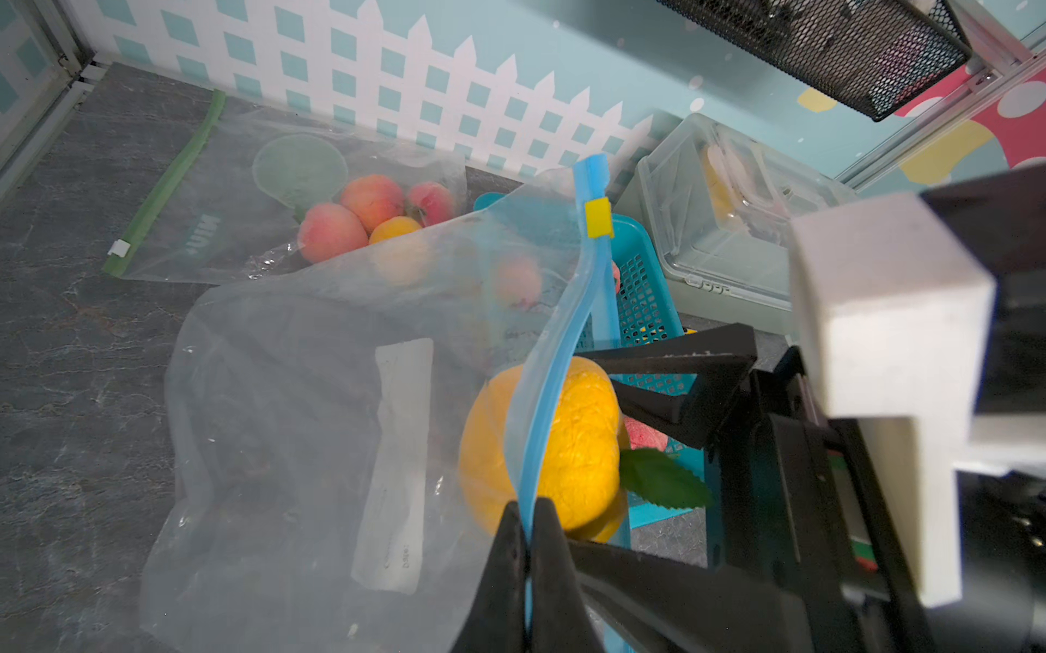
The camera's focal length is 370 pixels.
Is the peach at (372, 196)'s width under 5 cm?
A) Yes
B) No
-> B
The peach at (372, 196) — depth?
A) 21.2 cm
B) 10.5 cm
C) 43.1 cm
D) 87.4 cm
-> C
